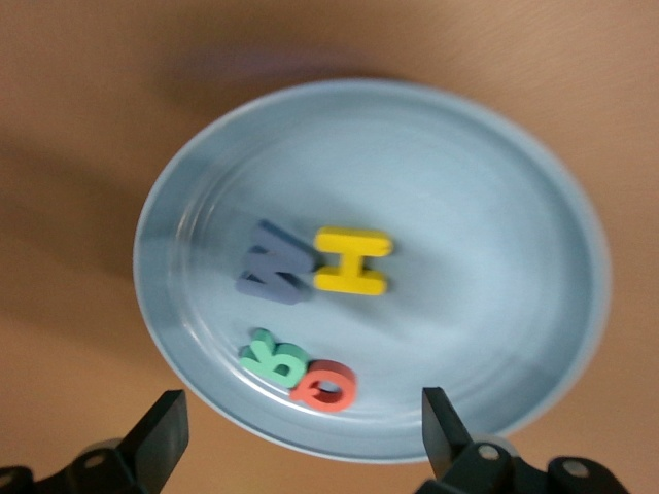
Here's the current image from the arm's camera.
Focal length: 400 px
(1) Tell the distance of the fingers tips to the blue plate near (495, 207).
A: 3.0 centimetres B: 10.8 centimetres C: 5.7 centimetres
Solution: B
